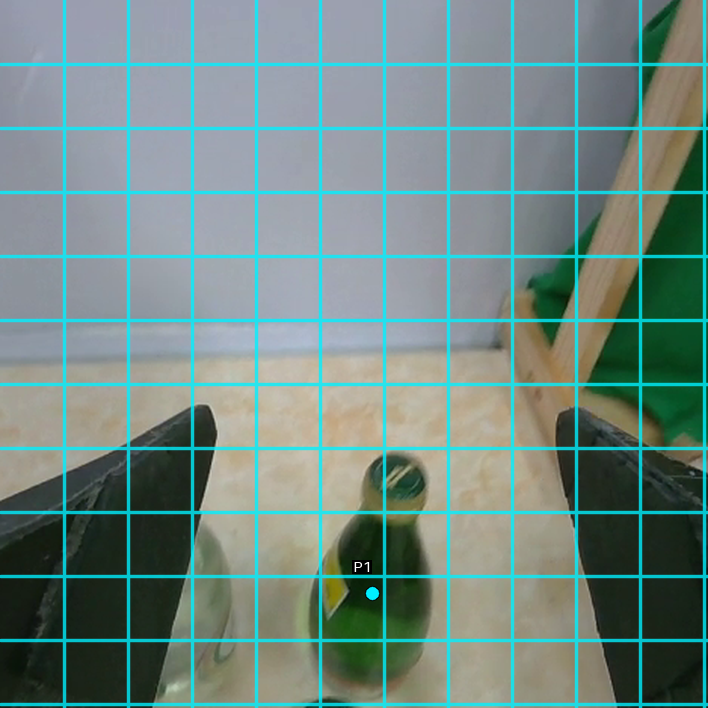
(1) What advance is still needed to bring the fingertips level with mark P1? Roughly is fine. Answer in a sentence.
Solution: Moving straight along its axis, the tool tip reaches the level of mark P1 after 8 millimetres.
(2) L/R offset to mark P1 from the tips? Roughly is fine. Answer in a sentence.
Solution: The side-to-side move that centers the gripper on mark P1 is 6 millimetres to the left.
